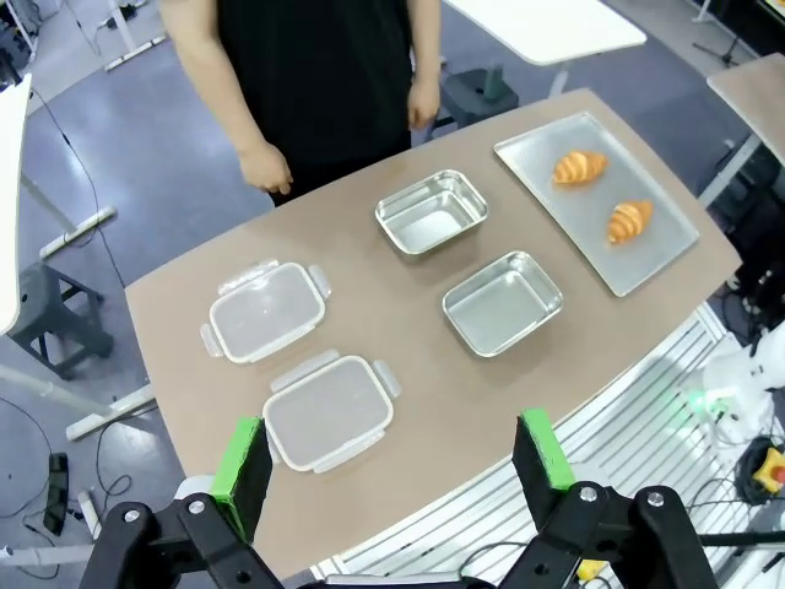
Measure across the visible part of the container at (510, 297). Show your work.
Real size: about 13.5 cm
Opposite edges: (479, 270), (525, 335)
Size in pixels = sqrt((525 - 479)^2 + (335 - 270)^2) = 80 px
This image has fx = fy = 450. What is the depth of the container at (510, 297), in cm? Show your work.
Depth = focal length * real size / size in pixels = 450 * 13.5 / 80 = 75.9 cm
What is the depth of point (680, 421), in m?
0.793
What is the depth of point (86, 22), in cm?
287.0
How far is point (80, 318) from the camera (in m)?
1.433
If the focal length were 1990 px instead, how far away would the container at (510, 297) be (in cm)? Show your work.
Depth = focal length * real size / size in pixels = 1990 * 13.5 / 80 = 335.8 cm
